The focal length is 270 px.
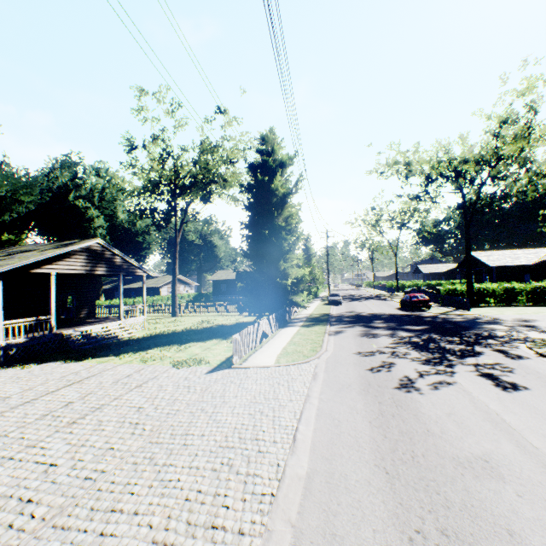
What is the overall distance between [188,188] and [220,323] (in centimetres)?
1849

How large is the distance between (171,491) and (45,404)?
21.2ft

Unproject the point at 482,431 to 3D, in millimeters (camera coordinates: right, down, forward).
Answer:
(4582, 3462, 5973)

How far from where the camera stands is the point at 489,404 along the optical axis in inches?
283

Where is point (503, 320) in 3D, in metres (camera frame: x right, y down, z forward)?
(17.03, 3.49, 20.14)

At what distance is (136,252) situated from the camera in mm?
52406

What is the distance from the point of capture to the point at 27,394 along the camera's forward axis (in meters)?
9.16

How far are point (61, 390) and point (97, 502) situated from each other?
6758 mm

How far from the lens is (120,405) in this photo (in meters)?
8.02

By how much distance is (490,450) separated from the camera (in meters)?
5.30

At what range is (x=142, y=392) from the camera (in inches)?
354

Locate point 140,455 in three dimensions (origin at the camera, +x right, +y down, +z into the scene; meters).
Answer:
(-2.72, 3.73, 5.59)

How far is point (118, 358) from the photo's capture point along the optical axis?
43.9 feet

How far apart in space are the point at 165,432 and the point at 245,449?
85.9 inches

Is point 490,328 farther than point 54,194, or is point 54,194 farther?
point 54,194

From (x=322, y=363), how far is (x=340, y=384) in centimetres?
243

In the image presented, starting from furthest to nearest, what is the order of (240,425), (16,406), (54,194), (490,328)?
1. (54,194)
2. (490,328)
3. (16,406)
4. (240,425)

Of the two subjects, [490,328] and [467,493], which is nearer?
[467,493]

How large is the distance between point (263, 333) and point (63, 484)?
37.5 ft

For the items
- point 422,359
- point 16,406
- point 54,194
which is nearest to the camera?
point 16,406

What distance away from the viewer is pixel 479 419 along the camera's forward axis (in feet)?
21.2

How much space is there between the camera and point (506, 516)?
3850 millimetres

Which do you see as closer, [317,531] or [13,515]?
[317,531]
